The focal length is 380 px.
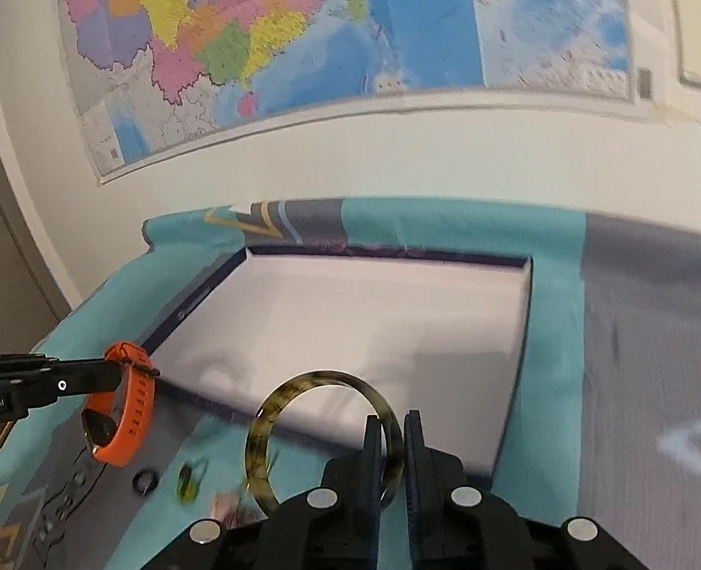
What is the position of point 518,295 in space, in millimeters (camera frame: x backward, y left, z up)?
(-280, -134, -6)

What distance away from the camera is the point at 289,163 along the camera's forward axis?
438mm

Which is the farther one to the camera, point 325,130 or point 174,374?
point 325,130

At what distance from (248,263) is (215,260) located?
9.3cm

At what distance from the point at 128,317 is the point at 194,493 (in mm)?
294

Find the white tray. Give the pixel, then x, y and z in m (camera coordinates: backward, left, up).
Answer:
(363, 326), at (-0.291, -0.010, -0.033)

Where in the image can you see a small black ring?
(147,483)

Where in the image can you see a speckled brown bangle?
[265,437]

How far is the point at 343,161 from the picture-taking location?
1.320ft

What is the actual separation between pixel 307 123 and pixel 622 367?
1.255 ft

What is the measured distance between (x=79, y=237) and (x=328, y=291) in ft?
3.289

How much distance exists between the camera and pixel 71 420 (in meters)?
0.280

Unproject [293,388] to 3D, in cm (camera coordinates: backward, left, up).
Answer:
(-13.9, 2.2, -3.9)

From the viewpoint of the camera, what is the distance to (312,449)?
8.04 inches

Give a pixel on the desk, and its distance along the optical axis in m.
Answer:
(663,339), 0.202 m

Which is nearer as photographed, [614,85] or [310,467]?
[310,467]

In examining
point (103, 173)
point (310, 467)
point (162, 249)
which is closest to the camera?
point (310, 467)

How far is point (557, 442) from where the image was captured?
0.172 metres

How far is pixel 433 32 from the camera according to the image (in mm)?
279

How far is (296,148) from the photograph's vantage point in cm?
42.0

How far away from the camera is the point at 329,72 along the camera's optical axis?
0.347 meters
